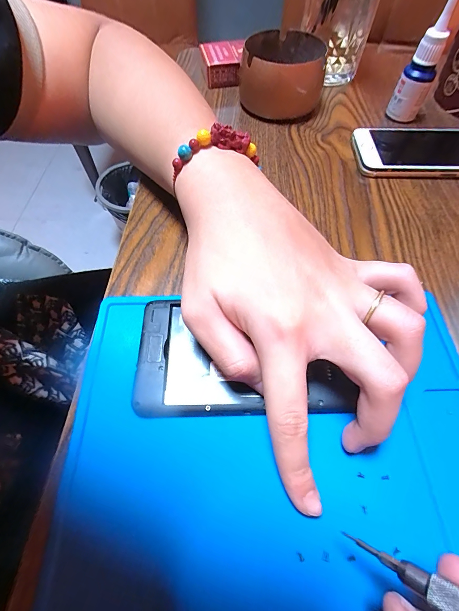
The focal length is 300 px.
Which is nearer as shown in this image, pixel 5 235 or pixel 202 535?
pixel 202 535

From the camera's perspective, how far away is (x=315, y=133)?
31.1 centimetres

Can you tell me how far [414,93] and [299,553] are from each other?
39.5 cm

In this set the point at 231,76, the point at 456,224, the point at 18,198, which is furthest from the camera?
the point at 18,198

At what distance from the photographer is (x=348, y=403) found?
16.6cm

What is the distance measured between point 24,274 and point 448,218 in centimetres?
62.3

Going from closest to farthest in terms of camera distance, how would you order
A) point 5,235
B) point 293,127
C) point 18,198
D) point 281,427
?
1. point 281,427
2. point 293,127
3. point 5,235
4. point 18,198

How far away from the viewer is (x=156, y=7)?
1039 millimetres

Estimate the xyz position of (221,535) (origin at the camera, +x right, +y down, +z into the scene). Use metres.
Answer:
(-0.004, 0.112, 0.142)

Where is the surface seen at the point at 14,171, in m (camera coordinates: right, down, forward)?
(-0.966, -0.601, 1.354)

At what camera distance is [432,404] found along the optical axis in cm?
17.0

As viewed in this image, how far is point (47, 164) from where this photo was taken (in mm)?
1388

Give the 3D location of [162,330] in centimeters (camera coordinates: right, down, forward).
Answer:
(-4.2, 1.6, 18.5)

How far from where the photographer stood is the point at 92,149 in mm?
1122

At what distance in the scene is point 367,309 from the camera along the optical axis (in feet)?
0.470

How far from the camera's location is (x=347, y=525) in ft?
0.462

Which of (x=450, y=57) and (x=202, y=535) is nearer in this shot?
(x=202, y=535)

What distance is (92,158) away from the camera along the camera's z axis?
1142 mm

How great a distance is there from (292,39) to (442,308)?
0.321 metres

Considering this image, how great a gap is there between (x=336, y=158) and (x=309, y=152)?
0.085ft

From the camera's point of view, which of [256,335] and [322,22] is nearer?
[256,335]

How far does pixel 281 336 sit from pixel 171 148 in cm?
13.8

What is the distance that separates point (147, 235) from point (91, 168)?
110.9 centimetres
